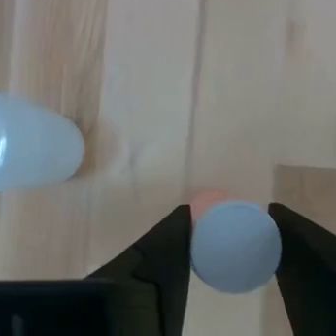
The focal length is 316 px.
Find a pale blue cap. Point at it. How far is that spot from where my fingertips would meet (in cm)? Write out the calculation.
Where the fingertips would meet: pixel (229, 219), depth ≈ 11.0 cm
Pale blue cap: pixel (236, 248), depth ≈ 8.7 cm
Ahead = object depth − fingertip depth = 8.7 − 11.0 = -2.3 cm
Right of the fingertips ≈ 0.0 cm
Down from the fingertips ≈ 0.4 cm
Straight-line distance = √(ahead² + right² + down²) = √((-2.3)² + 0.0² + 0.4²) = 2.3 cm
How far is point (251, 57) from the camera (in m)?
0.153
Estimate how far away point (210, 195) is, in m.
0.146
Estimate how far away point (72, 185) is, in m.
0.151
